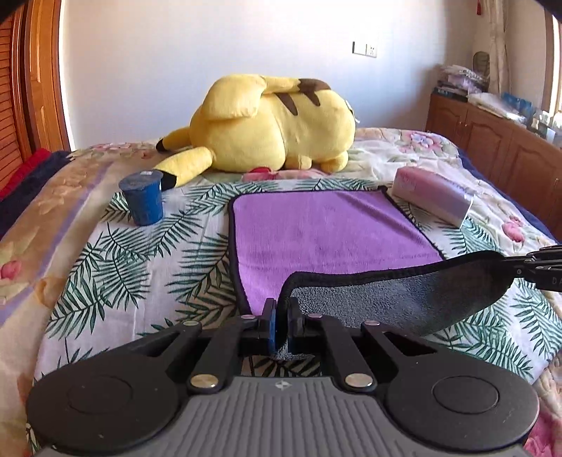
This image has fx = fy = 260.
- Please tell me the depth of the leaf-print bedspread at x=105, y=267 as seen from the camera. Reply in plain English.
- From the viewpoint of this photo, the leaf-print bedspread at x=105, y=267 is 10.6 in away.
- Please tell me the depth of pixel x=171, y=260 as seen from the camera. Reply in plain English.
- From the viewpoint of this photo, pixel x=171, y=260 is 11.4 in away.
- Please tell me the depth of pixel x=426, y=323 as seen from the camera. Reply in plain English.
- From the viewpoint of this photo, pixel x=426, y=323 is 7.0 in away.
